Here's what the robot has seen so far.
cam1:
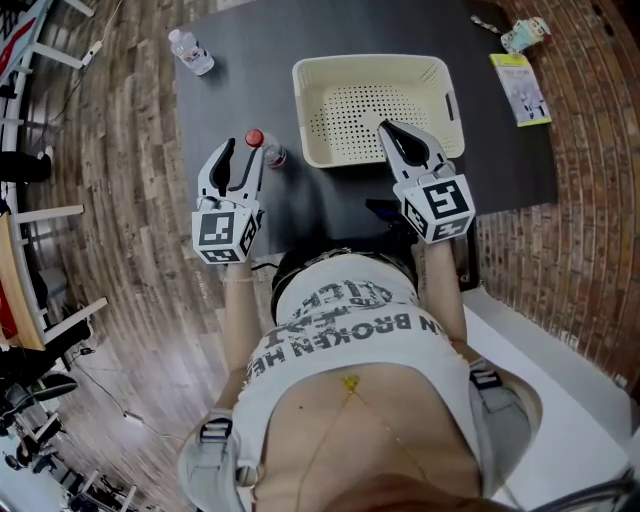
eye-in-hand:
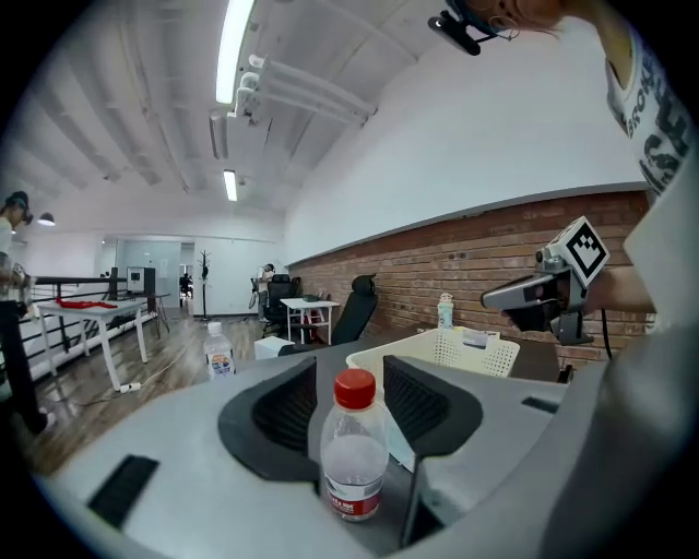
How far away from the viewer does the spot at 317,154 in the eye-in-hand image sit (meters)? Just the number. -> 2.46
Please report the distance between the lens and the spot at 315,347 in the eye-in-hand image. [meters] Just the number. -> 0.93
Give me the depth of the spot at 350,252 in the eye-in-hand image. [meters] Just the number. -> 1.92
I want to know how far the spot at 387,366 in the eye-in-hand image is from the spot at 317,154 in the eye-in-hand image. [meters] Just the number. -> 3.28
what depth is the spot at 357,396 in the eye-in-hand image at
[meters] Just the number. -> 0.08
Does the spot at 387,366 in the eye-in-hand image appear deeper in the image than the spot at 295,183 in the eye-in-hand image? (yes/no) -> No
